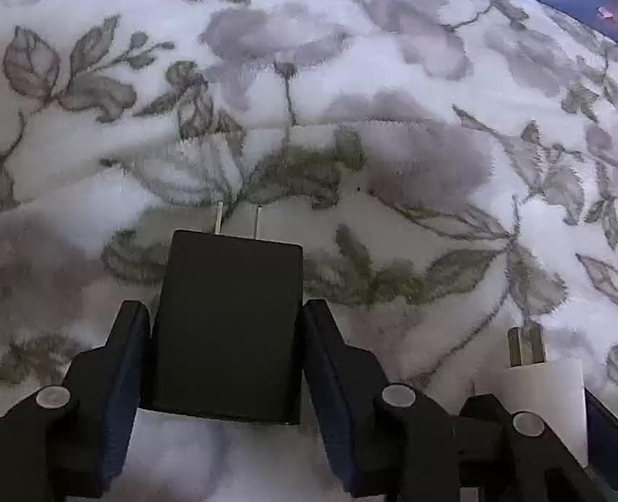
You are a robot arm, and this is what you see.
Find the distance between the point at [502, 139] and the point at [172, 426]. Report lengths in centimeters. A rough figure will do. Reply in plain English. The direct distance between the point at [502, 139] and the point at [172, 426] works out to 17 cm.
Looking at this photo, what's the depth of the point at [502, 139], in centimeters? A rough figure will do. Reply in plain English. Relative to the camera, the point at [502, 139] sits at a depth of 18 cm.
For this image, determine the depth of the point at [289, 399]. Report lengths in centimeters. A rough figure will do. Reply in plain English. In camera coordinates, the point at [289, 399] has a depth of 11 cm.
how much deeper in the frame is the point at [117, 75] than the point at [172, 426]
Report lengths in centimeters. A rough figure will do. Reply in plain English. Relative to the point at [172, 426], the point at [117, 75] is further back by 3 cm.
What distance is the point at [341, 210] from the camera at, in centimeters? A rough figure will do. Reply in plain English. The camera sees the point at [341, 210] at a depth of 16 cm.
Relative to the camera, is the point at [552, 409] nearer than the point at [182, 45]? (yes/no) yes
